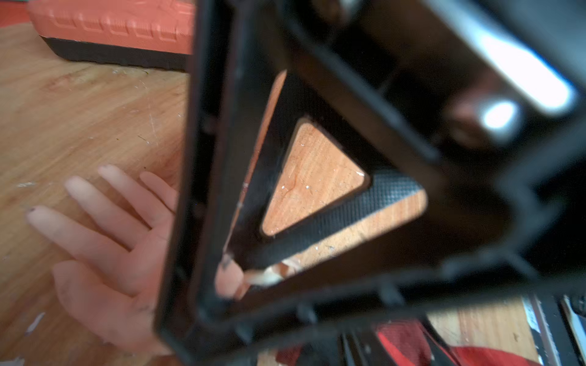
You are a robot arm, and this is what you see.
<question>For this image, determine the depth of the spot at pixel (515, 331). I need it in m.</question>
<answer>0.18 m</answer>
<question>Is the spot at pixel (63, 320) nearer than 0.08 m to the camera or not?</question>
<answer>no</answer>
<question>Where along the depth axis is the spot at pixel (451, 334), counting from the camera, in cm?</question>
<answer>17 cm</answer>
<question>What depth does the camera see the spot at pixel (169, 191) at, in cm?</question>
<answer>18 cm</answer>
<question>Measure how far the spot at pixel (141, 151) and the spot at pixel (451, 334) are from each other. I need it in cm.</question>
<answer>33 cm</answer>
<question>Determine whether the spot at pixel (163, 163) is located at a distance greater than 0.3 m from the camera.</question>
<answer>no</answer>
